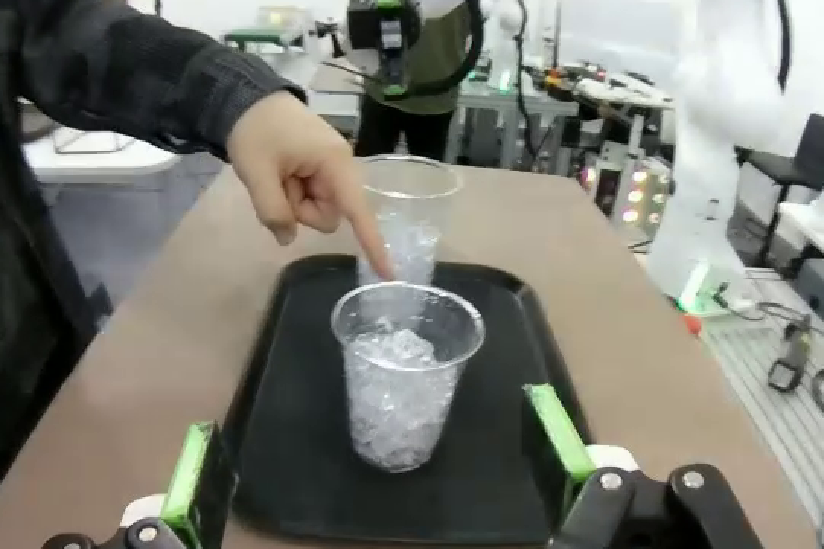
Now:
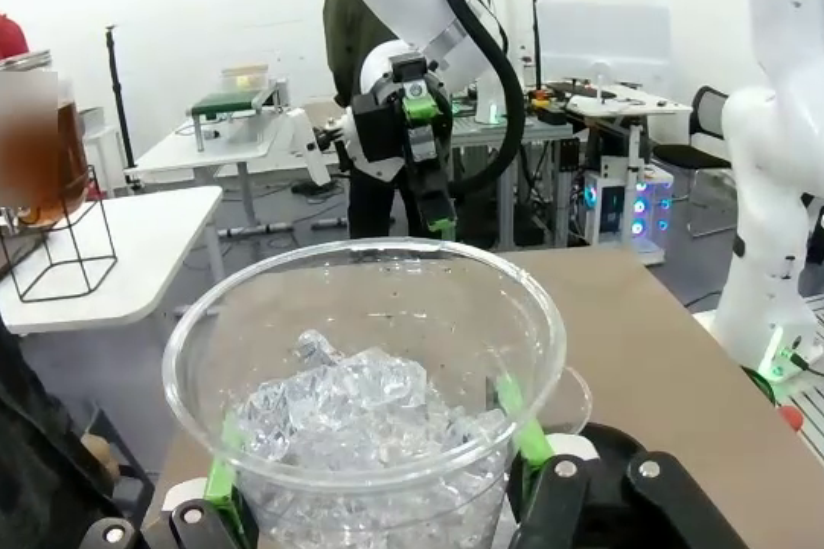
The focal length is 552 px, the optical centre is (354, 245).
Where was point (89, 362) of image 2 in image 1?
[93, 257]
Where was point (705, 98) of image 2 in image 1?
hidden
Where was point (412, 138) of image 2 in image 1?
[383, 29]
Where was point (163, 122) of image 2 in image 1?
hidden
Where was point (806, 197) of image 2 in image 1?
[739, 155]
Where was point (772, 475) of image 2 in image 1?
[648, 340]
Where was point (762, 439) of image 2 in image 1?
[646, 316]
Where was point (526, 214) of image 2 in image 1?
hidden
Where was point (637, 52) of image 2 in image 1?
[649, 46]
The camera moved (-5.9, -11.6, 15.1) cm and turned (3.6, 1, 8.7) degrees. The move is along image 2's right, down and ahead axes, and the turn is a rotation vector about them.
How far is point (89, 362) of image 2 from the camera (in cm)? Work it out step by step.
Same point in image 1: (93, 257)
Lens distortion: too large to triangulate
Depth ≈ 214.4 cm
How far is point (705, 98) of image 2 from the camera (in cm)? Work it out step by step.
Same point in image 1: hidden, so can't triangulate
Depth ≈ 285.8 cm
